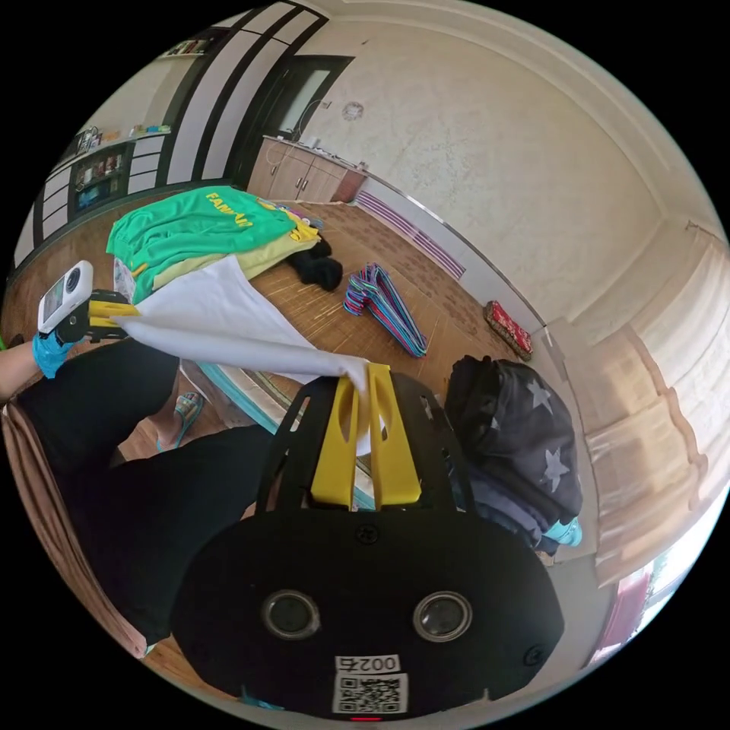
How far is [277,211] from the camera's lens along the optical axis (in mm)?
727

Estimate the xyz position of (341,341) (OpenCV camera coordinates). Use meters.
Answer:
(-0.078, -0.092, 0.661)

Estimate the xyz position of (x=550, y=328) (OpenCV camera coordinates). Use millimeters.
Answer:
(1955, -441, 1744)

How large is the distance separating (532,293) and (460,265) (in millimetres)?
836

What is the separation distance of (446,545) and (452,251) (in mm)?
2382

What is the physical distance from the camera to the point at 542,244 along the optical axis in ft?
4.718

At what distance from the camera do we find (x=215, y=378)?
0.384m

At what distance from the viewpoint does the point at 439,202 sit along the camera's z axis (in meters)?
1.642

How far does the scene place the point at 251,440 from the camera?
0.370m

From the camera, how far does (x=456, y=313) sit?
142.5 cm

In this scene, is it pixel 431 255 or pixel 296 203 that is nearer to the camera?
pixel 296 203

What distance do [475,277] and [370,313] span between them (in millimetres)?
1733

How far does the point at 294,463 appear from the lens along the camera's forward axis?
0.221ft

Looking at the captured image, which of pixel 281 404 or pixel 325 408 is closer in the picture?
pixel 325 408

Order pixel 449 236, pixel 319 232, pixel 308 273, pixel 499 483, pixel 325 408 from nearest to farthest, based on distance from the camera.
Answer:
pixel 325 408 < pixel 499 483 < pixel 308 273 < pixel 319 232 < pixel 449 236

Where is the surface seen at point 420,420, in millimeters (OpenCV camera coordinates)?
(22, 21, 84)

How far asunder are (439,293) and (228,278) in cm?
138.5

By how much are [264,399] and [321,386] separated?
370mm

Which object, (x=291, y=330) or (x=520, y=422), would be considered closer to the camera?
(x=520, y=422)

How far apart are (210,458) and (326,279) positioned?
2.194ft

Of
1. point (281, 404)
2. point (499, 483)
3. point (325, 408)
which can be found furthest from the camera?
point (281, 404)

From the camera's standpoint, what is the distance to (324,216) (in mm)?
1261

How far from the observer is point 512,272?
5.717 feet
